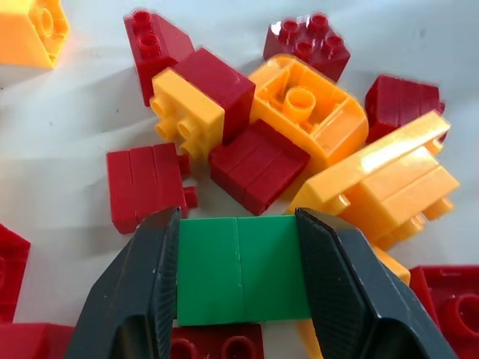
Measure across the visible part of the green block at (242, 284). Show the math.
Physical span ≈ 3.1 cm
Edges: (239, 217), (244, 322)
Span in the image = √((244 − 239)² + (322 − 217)²) = 105 px
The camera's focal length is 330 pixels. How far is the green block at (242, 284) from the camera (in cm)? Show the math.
Depth = focal length × physical span ÷ span in the image = 330 × 3.1 ÷ 105 = 9.7 cm
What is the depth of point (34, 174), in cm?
14.3
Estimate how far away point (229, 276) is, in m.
0.095
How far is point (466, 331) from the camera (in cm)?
9.5
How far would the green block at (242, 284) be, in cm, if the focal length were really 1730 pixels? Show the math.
Depth = focal length × physical span ÷ span in the image = 1730 × 3.1 ÷ 105 = 51.1 cm
